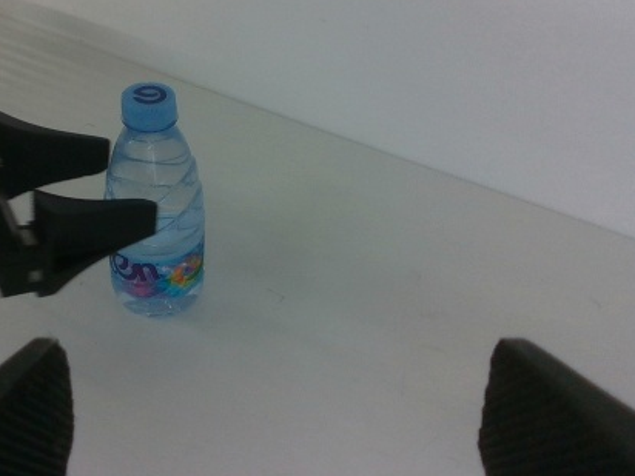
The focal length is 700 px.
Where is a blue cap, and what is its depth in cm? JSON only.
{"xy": [147, 97], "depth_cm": 38.5}
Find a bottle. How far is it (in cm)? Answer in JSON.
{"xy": [157, 267], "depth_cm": 44.1}
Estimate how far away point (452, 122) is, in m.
0.595
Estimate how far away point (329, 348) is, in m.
0.473
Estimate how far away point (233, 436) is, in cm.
42.1
